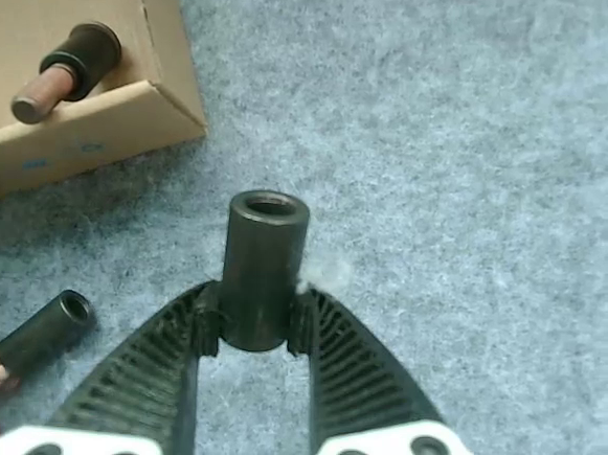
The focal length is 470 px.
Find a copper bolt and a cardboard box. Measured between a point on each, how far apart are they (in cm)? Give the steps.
Copper bolt: pixel (39, 96), depth ≈ 14.2 cm
Cardboard box: pixel (8, 5), depth ≈ 21.7 cm
Offset across the image ≈ 7.9 cm
Depth offset = 21.7 - 14.2 = 7.5 cm
Distance = √(offset across the image² + depth offset²) = √(7.9² + 7.5²) = 10.9 cm
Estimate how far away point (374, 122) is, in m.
0.182
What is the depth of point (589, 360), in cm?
16.1
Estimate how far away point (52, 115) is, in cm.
14.9
